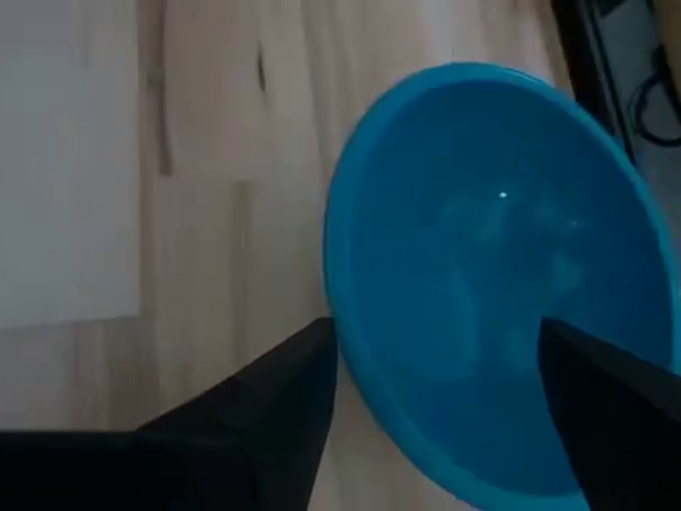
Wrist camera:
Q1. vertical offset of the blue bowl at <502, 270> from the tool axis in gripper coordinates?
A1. Down: 2.3 centimeters.

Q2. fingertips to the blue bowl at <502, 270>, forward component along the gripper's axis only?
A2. 9.7 centimeters.

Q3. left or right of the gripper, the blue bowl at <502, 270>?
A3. Right.

